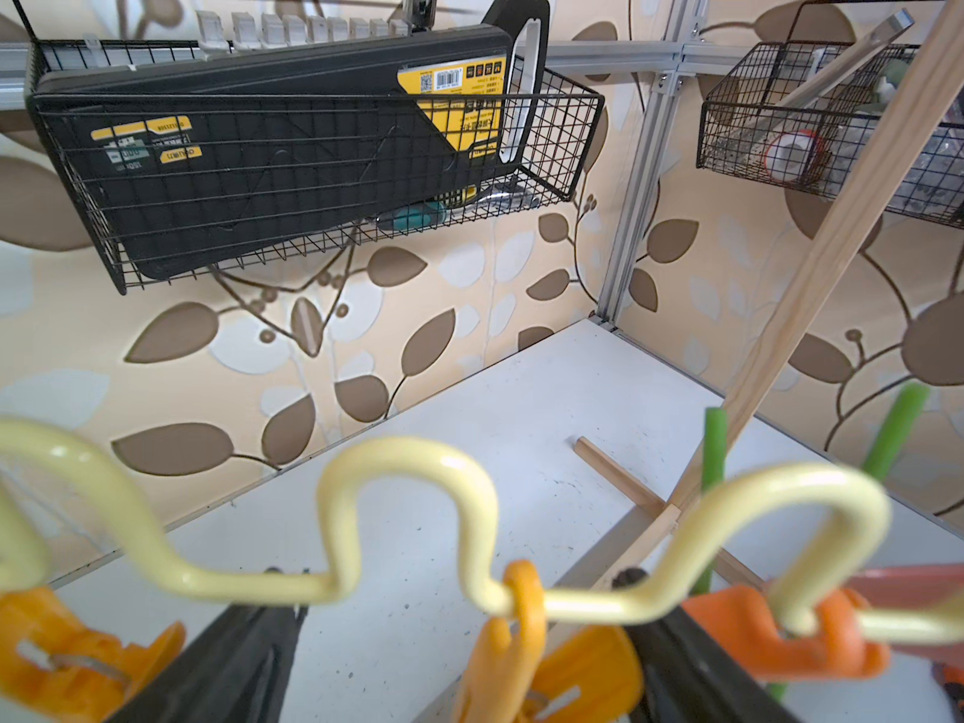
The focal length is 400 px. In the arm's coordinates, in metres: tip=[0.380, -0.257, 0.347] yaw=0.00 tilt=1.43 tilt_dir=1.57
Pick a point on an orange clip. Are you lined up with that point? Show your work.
Orange clip: pixel (512, 644)
Where the gripper would land if lowered straight down: below the image
Offset right in the image ≈ 0.008 m
Offset up in the image ≈ -0.020 m (measured parallel to the ground, though from here the point appears above the landing spot)
Image right, in the arm's axes = (cos(yaw), sin(yaw)) = (cos(0.00), sin(0.00)) = (1.000, 0.000)
Image up, in the arm's axes = (-sin(yaw), cos(yaw)) = (0.000, 1.000)
Move = offset right * image right + offset up * image up = 0.008 * (1.000, 0.000) + (-0.020) * (0.000, 1.000) = (0.008, -0.020) m
Goal = tip + move = (0.380, -0.257) + (0.008, -0.020) = (0.388, -0.277) m
Distance to move = sqrt(0.008^2 + (-0.020)^2) = 0.022 m
Lined up (within 0.02 m)? 0.022 >= 0.02, so no
